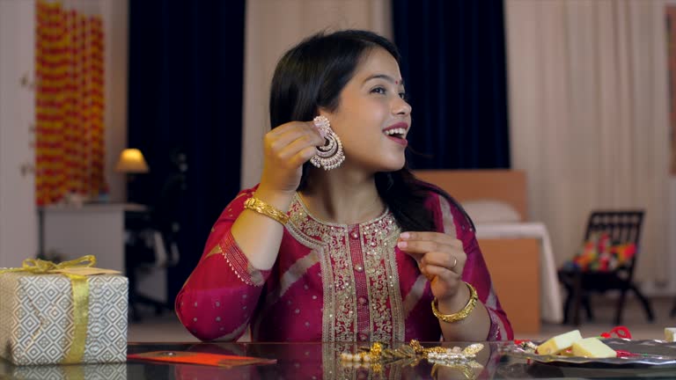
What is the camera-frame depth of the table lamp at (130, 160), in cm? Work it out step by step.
Edges: (115, 167), (149, 167)
Physical span parallel to the image plane ≈ 23.2 cm
Apparent span = 149 - 115 = 34 px
Focal length ≈ 860 px
Depth = focal length * physical span / apparent span = 860 * 23.2 / 34 = 586.8 cm
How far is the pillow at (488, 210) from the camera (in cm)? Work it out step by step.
Edges: (467, 212), (516, 210)
Physical span parallel to the image plane ≈ 30.3 cm
Apparent span = sqrt((516 - 467)^2 + (212 - 210)^2) = 49 px
Depth = focal length * physical span / apparent span = 860 * 30.3 / 49 = 531.8 cm
